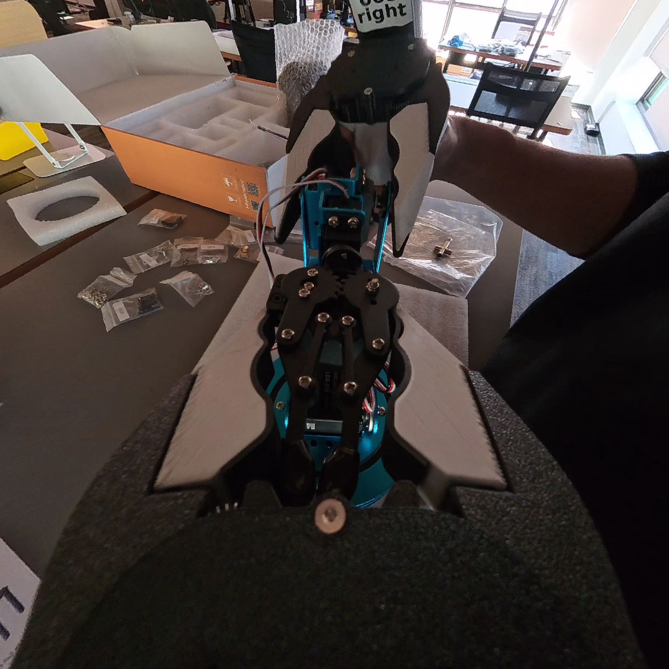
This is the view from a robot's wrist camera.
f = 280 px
Question: I want to know how far the dark table located at <72, 362> is from the camera. Report lengths in inches. Tell me briefly.
Answer: That's 11.4 inches.

Question: I want to know how far the surface at <322, 14> is from the camera. Report lengths in inches. Tell me briefly.
Answer: That's 132.0 inches.

Question: I want to know how far the surface at <166, 235> is from the camera. Report lengths in inches. Tell me briefly.
Answer: That's 16.4 inches.

Question: I want to know how far the surface at <281, 169> is from the camera. Report lengths in inches. Tell me briefly.
Answer: That's 15.7 inches.

Question: I want to know how far the surface at <16, 263> is from the camera. Report lengths in inches. Tell me briefly.
Answer: That's 14.4 inches.

Question: I want to know how far the surface at <458, 113> is from the camera. Report lengths in inches. Tell me briefly.
Answer: That's 73.9 inches.

Question: Guess how far the surface at <383, 82> is from the lens. Report lengths in inches. Tell me briefly.
Answer: Close to 7.4 inches.

